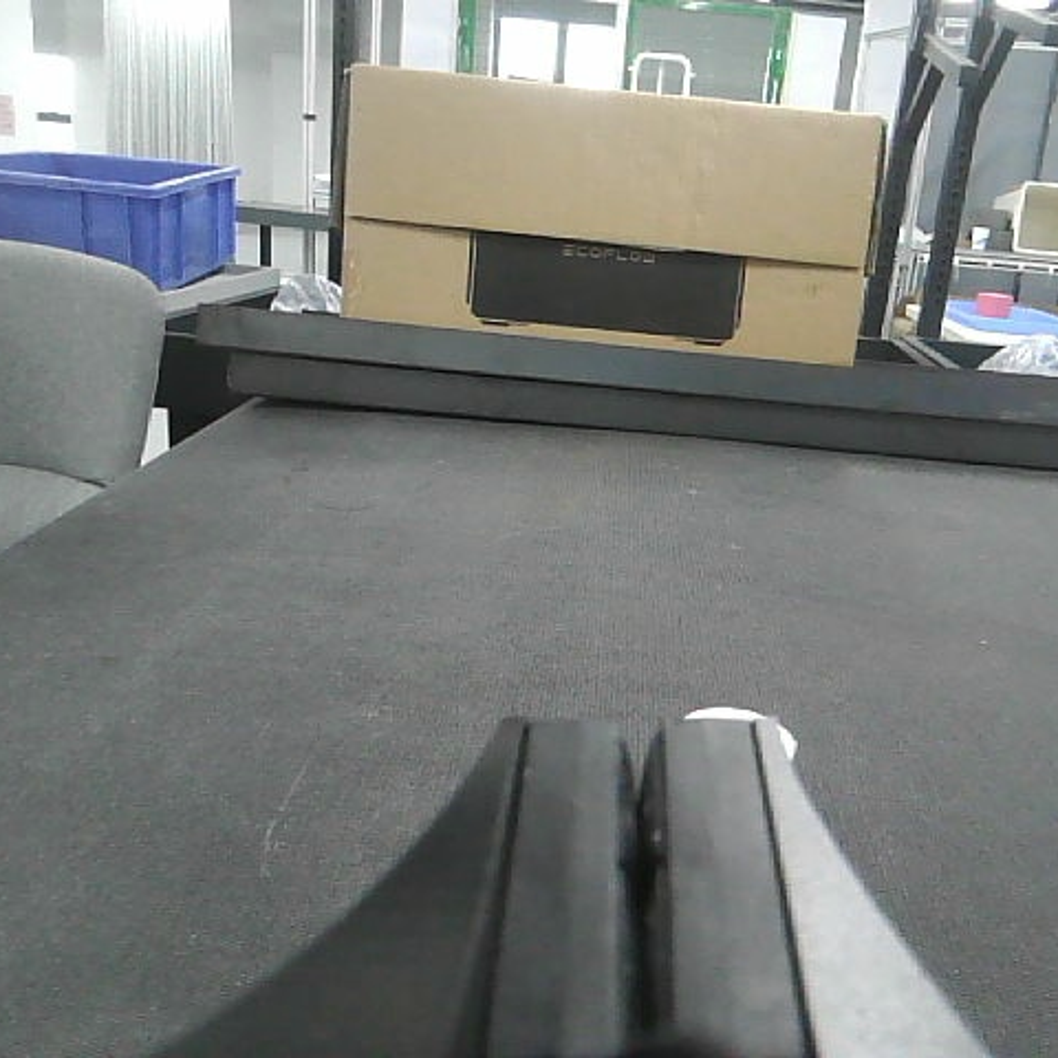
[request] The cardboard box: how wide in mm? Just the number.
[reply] 215
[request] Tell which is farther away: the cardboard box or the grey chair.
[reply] grey chair
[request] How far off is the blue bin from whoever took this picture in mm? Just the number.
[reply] 1466
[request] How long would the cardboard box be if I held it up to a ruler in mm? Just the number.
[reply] 456
